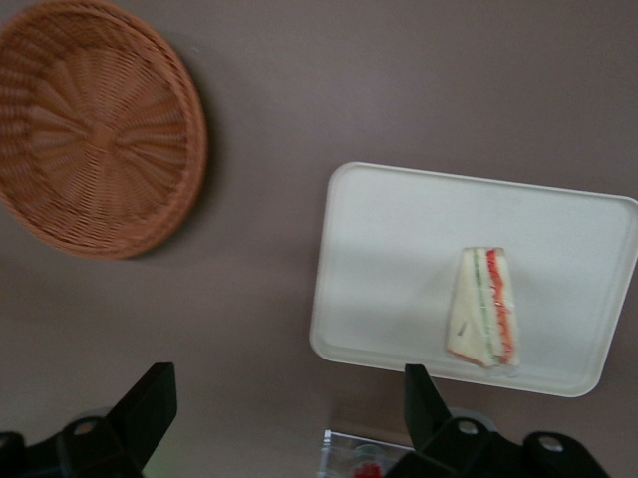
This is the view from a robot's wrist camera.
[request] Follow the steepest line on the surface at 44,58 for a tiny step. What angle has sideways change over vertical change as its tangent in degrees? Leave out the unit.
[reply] 39
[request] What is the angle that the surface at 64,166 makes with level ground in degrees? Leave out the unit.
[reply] 2
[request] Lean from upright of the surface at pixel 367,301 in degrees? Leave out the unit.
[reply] 89
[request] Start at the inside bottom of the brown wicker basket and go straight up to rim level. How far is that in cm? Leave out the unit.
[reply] 4.8
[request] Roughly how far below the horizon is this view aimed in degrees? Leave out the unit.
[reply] 77
